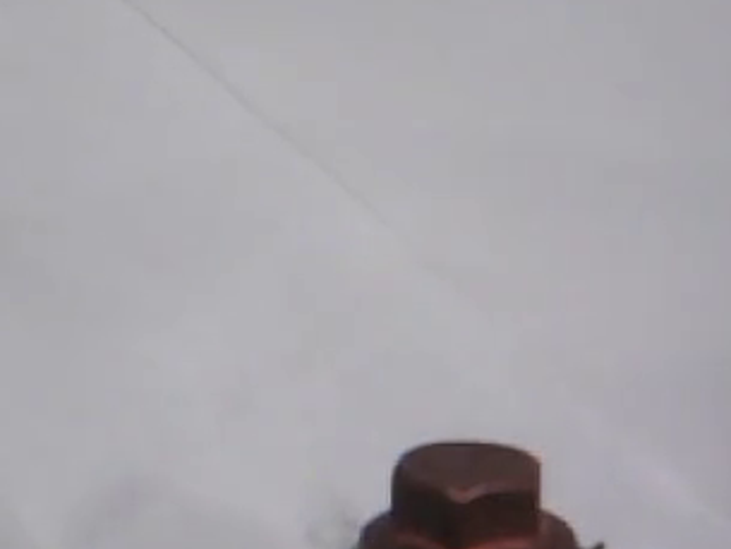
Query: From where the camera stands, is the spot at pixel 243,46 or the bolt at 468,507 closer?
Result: bolt at 468,507
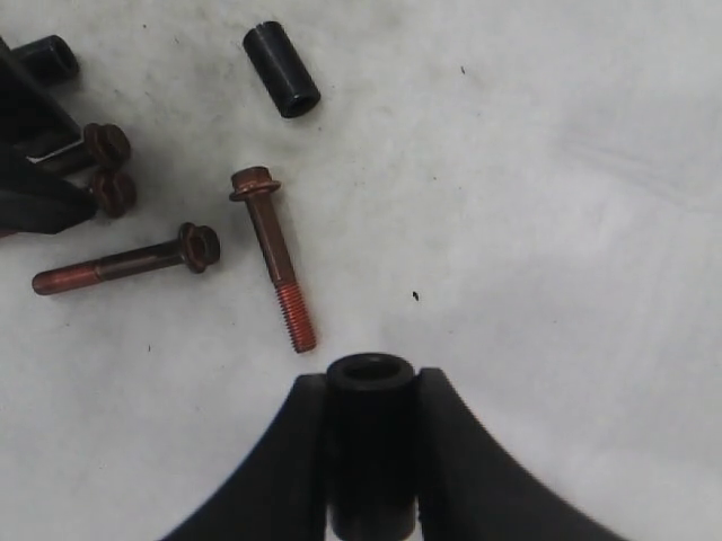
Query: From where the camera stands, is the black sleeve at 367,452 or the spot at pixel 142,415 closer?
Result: black sleeve at 367,452
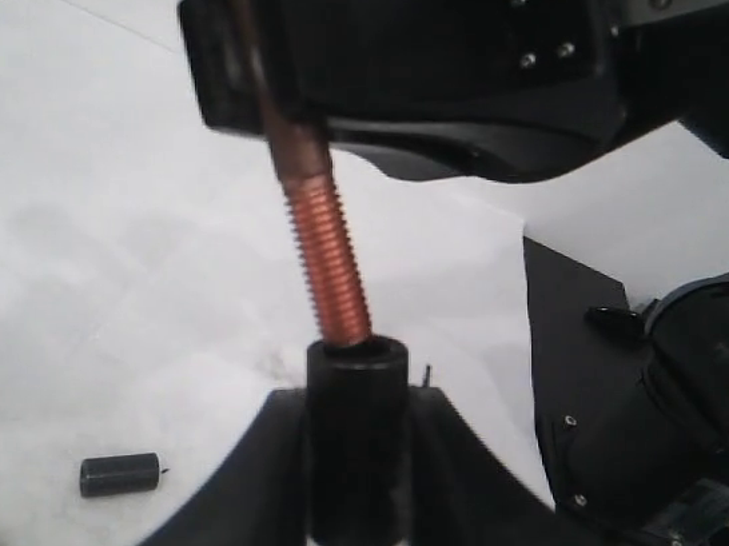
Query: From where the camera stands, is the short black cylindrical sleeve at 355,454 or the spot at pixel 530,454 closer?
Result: short black cylindrical sleeve at 355,454
